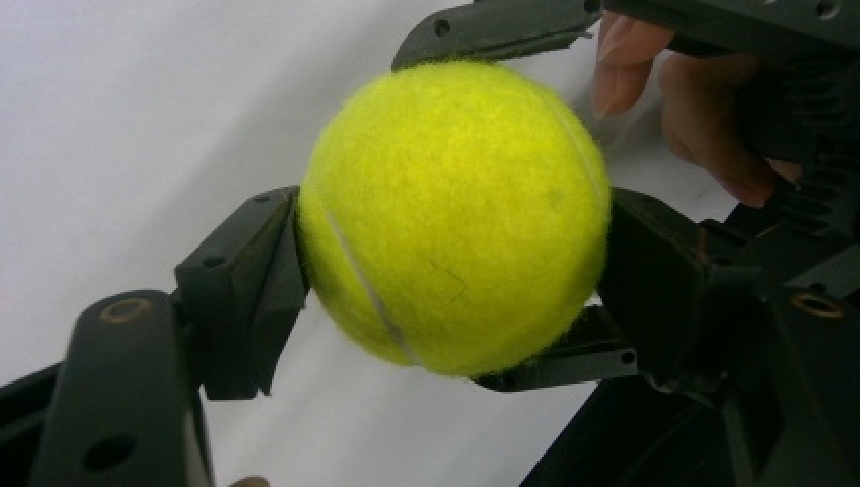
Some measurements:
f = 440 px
[request] Tell me the width of the tennis ball in the real world. (Unit: cm) Number only.
[reply] 6.4
[request] Checking: how far is the tennis ball from my camera right now? (Unit: cm) Number only.
[reply] 7.7
